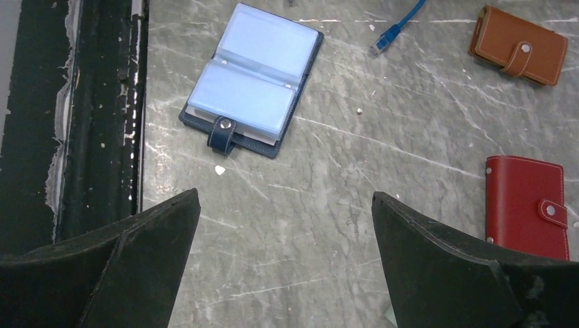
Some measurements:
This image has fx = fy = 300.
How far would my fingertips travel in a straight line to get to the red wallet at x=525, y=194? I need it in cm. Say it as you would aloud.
Twenty-eight centimetres
